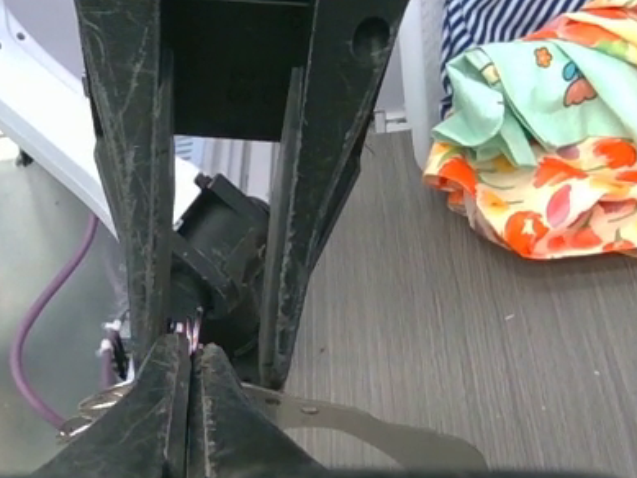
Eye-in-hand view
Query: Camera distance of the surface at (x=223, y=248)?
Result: Approx. 18.0 inches.
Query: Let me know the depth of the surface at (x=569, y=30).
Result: Approx. 23.7 inches.
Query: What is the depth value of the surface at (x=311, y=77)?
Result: Approx. 5.9 inches.
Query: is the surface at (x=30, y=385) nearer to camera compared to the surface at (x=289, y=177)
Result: Nope.
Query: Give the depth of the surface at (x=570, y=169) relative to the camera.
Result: Approx. 22.4 inches.
